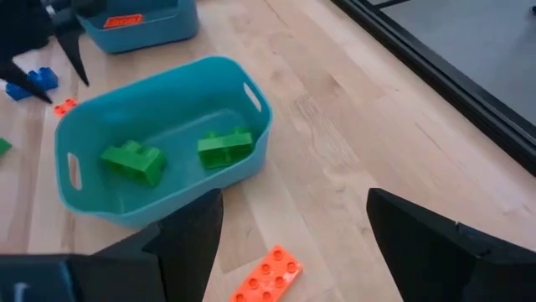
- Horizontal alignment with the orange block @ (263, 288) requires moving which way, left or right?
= left
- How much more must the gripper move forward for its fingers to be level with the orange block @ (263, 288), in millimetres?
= 79
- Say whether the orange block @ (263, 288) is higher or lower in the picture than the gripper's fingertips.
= lower
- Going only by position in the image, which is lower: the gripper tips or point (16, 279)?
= point (16, 279)
